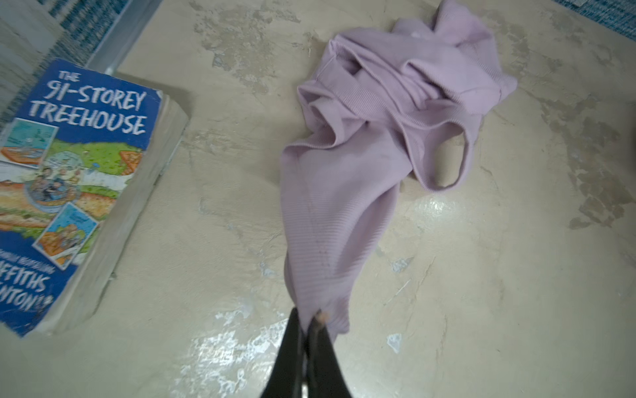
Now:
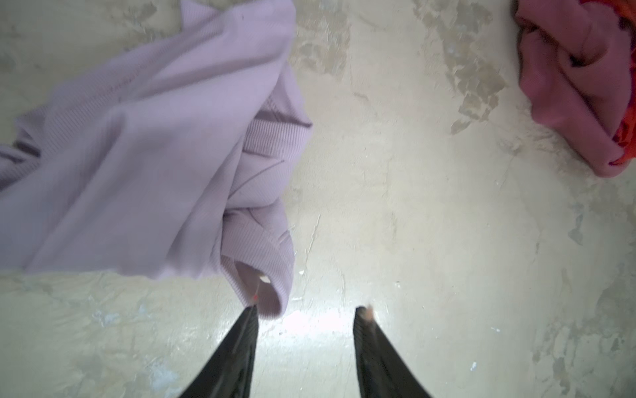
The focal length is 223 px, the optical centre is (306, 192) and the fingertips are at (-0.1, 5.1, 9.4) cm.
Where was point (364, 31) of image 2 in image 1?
[496, 122]
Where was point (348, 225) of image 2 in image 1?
[458, 274]
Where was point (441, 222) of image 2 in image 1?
[551, 309]
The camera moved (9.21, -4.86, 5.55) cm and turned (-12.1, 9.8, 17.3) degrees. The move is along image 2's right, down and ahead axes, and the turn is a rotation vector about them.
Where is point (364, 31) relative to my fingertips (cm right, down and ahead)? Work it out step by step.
In image 1: (496, 122)
Lens distortion: small
Without the rotation = (496, 122) rotated by (12.1, -9.8, -17.3) degrees = (421, 28)
Shift in x = 421 - 364 = 57 px
Pixels from centre = 421 - 306 = 115 px
Depth = (focal length * move right - pixels from centre * move ahead) / shift = (223 * 9.21 - 115 * 5.55) / 57 = (2053.83 - 638.25) / 57 = 1415.58 / 57 = 24.8 cm
Right of the camera ~ 6.4 cm
Down from the camera ~ -16.8 cm
Offset = (right, down, depth) - fingertips = (6.4, -16.8, 24.8) - (-0.1, 5.1, 9.4) = (6.5, -21.9, 15.4) cm
Would closing now pinch that exact spot? no
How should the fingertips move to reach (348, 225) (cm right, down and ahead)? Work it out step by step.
In image 1: (458, 274)
Lens distortion: small
Without the rotation = (458, 274) rotated by (12.1, -9.8, -17.3) degrees = (413, 182)
Shift in x = 413 - 348 = 65 px
Pixels from centre = 413 - 306 = 107 px
Depth = (focal length * move right - pixels from centre * move ahead) / shift = (223 * 9.21 - 107 * 5.55) / 65 = (2053.83 - 593.85) / 65 = 1459.98 / 65 = 22.5 cm
Right of the camera ~ 4.2 cm
Down from the camera ~ 3.1 cm
Offset = (right, down, depth) - fingertips = (4.2, 3.1, 22.5) - (-0.1, 5.1, 9.4) = (4.3, -2.0, 13.1) cm
Would closing now pinch that exact spot? no
